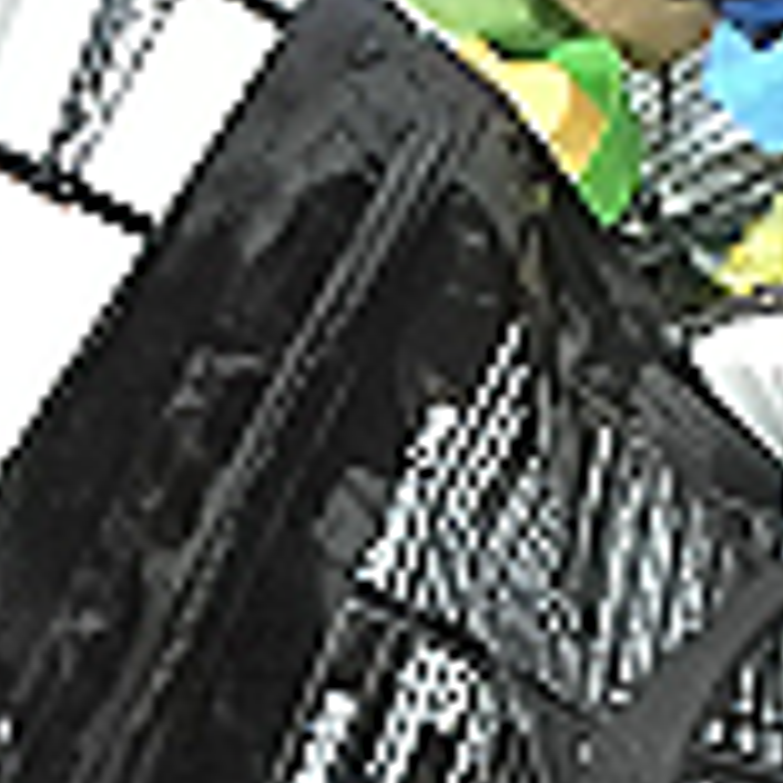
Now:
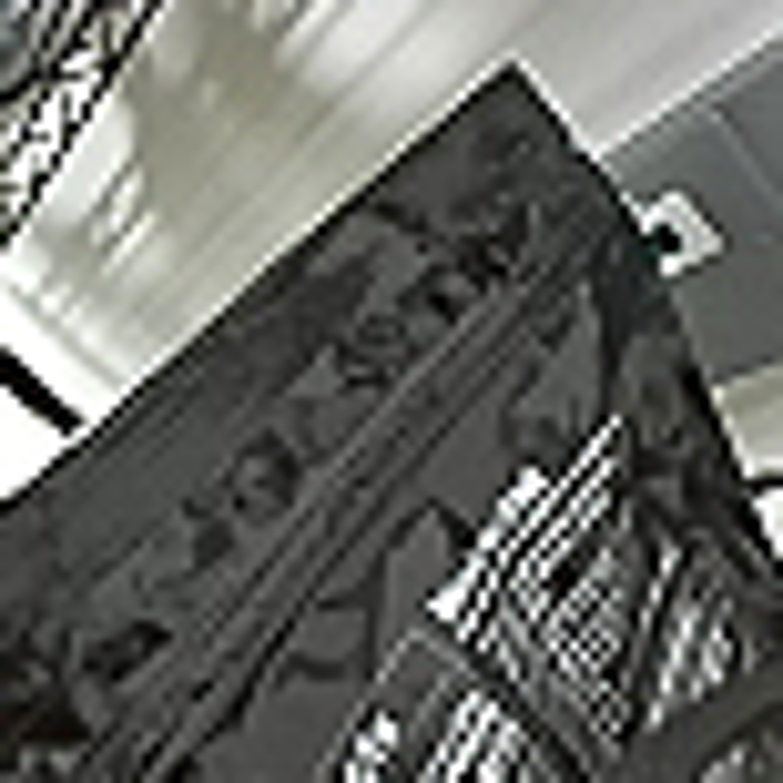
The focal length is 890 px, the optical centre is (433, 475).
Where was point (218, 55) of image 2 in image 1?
out of view
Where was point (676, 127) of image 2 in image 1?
out of view
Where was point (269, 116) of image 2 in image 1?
out of view
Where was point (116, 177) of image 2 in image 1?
out of view
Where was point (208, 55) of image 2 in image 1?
out of view
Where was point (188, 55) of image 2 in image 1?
out of view
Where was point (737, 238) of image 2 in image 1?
out of view
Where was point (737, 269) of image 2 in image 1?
out of view
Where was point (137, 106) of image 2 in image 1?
out of view
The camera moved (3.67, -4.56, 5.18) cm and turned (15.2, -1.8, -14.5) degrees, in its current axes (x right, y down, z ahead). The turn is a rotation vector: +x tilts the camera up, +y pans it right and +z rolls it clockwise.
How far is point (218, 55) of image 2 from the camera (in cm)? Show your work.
Match in image 1: out of view, so can't triangulate
Depth by eye ~ 48.7 cm
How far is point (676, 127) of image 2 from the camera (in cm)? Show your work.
Match in image 1: out of view, so can't triangulate
Depth by eye ~ 37.1 cm
